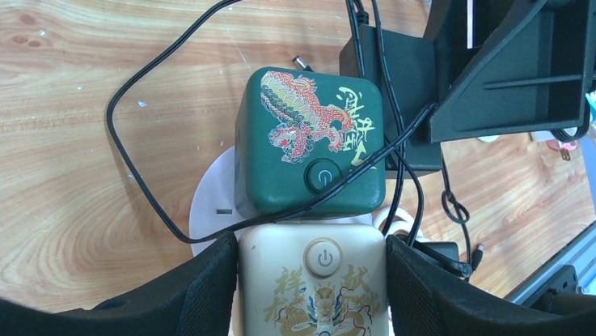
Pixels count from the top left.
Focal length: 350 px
[INFO] sensor-to-green cube socket at (310,113) distance: 13.0 cm.
